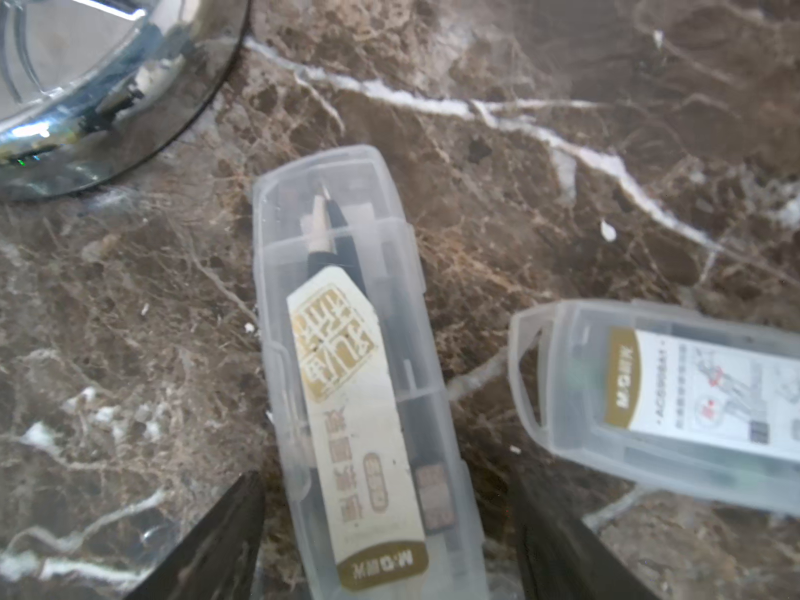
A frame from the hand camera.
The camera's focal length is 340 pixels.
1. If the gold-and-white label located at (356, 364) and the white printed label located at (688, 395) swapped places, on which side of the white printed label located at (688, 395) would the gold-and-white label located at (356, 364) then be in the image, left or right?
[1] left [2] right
2
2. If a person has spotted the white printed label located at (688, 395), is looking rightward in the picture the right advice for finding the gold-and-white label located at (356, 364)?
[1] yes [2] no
2
